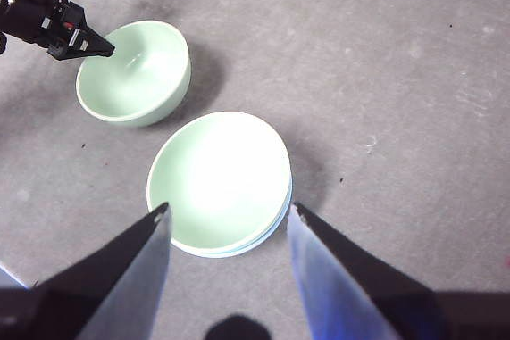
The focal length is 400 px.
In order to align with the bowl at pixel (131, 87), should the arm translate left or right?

The answer is left.

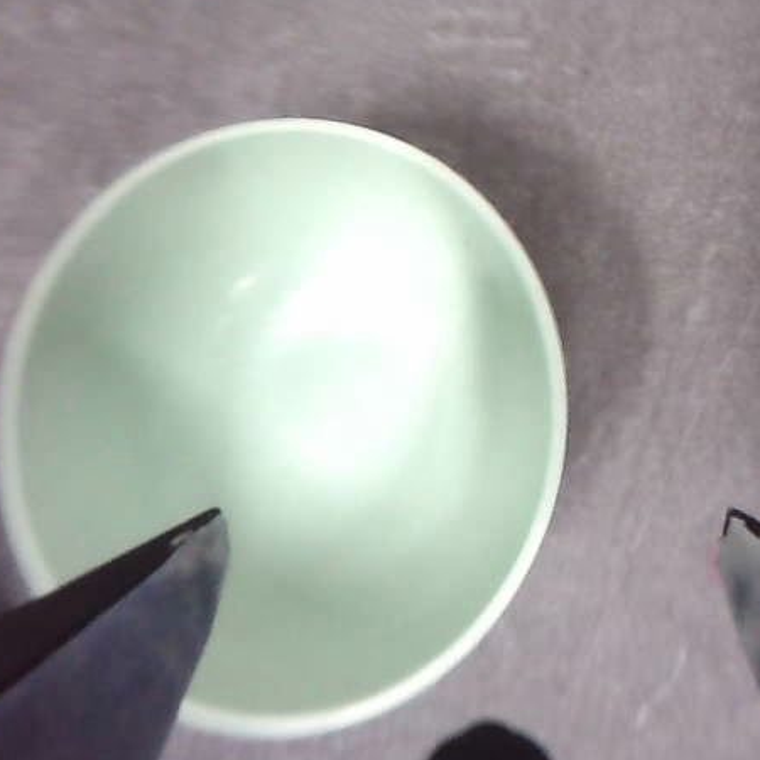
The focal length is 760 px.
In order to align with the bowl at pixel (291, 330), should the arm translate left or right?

The answer is left.

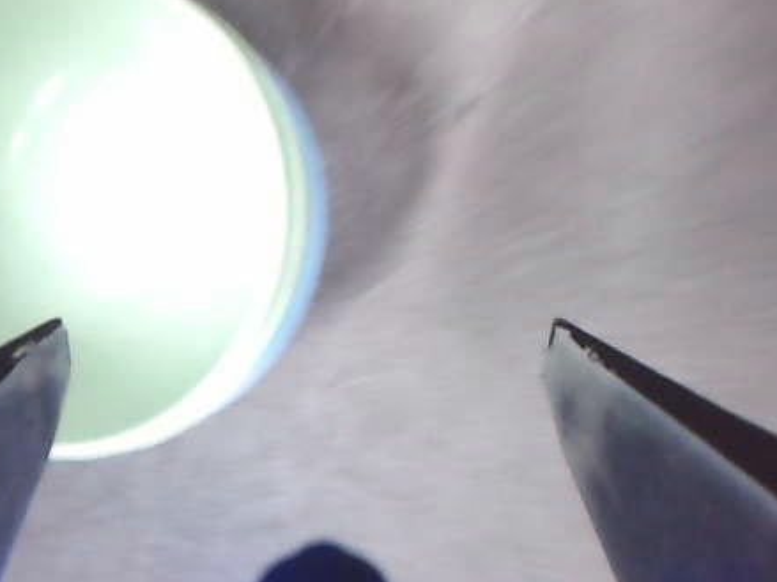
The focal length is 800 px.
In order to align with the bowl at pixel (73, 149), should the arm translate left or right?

The answer is left.

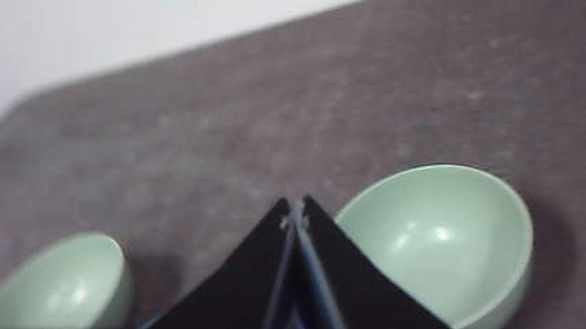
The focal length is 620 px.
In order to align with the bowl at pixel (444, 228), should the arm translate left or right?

The answer is right.

